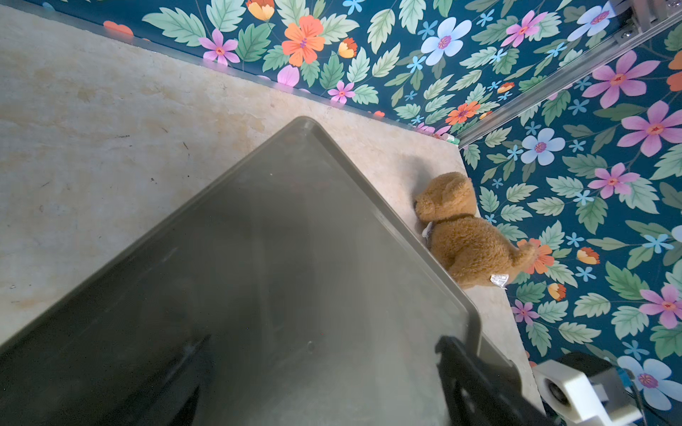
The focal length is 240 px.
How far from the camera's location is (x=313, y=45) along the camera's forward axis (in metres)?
0.415

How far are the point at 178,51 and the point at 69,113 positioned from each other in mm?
177

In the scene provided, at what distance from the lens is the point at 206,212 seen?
0.363 feet

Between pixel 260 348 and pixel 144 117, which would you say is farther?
pixel 144 117

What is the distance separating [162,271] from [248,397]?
0.061 metres

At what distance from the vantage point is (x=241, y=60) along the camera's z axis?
0.417 metres

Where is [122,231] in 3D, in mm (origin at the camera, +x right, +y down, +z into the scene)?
(-228, 17, 261)

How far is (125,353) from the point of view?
83mm

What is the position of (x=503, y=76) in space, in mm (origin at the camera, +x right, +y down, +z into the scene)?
(415, -308, 563)

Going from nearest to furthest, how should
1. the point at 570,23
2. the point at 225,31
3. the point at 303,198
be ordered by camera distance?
1. the point at 303,198
2. the point at 225,31
3. the point at 570,23

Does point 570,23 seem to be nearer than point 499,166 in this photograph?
Yes

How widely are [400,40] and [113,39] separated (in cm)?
44.7

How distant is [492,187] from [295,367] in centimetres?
80.2

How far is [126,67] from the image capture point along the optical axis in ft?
1.036

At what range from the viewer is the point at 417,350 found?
0.506ft

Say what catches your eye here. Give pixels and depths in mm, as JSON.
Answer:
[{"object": "cabinet", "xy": [295, 240], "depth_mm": 132}]

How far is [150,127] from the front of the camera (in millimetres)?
308

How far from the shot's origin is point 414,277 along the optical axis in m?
0.172
